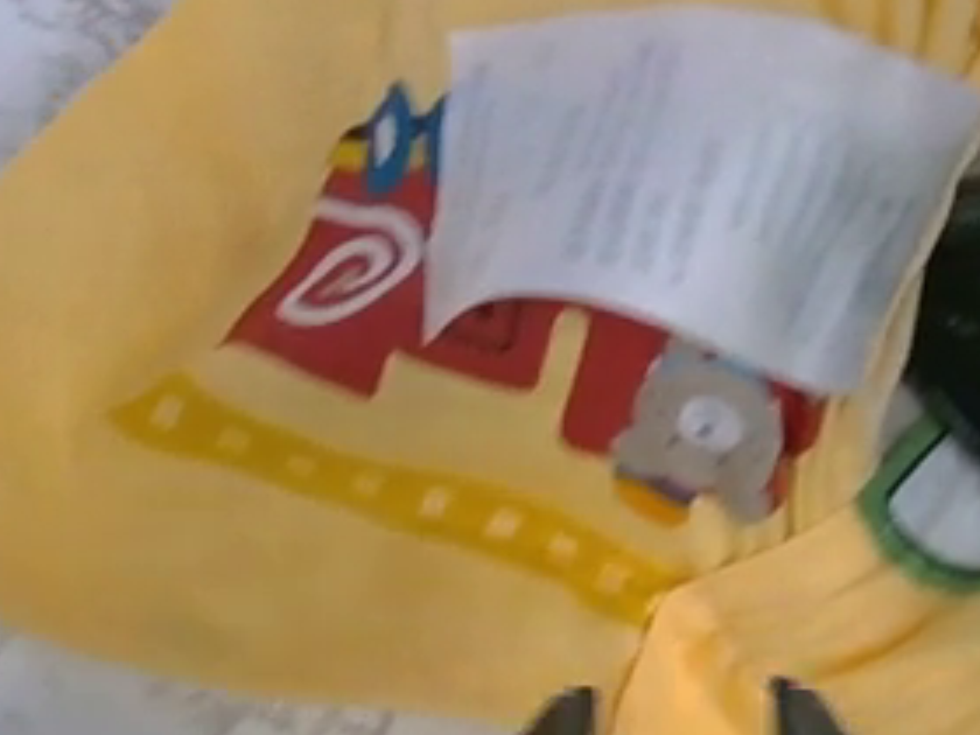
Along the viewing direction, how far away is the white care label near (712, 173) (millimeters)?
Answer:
~182 millimeters
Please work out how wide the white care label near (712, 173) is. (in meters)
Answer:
~0.044 meters
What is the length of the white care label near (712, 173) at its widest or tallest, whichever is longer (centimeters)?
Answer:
~7.2 centimeters
